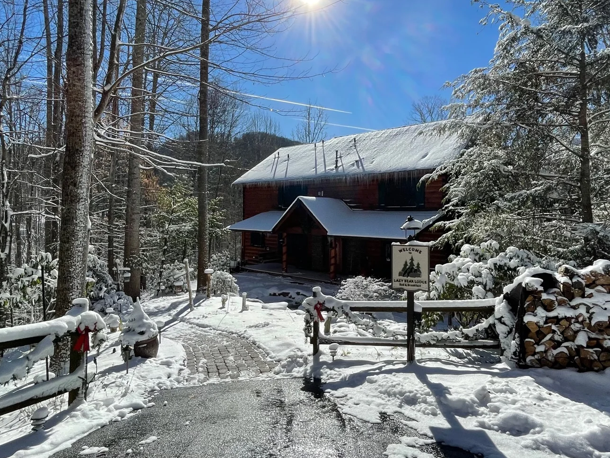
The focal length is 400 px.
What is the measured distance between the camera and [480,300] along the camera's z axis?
5.59 metres

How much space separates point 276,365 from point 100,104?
4.71 m

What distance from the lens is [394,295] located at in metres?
12.2

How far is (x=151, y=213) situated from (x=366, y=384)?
18007 millimetres

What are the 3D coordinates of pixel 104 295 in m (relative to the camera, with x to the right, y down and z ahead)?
(-5.33, 1.71, 11.03)

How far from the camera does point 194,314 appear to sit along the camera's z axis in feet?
34.0

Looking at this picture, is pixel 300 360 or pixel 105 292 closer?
pixel 300 360

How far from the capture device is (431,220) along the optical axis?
39.5 feet

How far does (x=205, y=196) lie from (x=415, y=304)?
30.9 feet

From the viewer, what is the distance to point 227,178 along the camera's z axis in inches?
1292

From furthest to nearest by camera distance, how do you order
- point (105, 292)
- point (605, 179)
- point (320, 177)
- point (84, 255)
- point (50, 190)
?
point (320, 177) → point (50, 190) → point (105, 292) → point (605, 179) → point (84, 255)

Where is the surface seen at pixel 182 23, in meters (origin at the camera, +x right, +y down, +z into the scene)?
(-2.43, -4.14, 7.85)

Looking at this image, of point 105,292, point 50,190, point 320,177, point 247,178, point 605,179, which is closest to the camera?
point 605,179

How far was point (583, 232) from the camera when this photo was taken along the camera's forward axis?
6736mm

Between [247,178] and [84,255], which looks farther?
[247,178]

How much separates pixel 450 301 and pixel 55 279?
26.4 ft

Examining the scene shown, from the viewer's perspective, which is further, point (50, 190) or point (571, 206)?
point (50, 190)

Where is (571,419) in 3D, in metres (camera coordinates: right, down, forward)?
(2.54, 1.80, 3.79)

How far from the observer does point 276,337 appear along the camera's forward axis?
24.6ft

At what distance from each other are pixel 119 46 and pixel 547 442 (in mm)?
7332

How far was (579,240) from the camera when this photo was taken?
7044 millimetres

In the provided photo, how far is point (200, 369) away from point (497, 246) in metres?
5.71

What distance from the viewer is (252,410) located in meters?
4.41
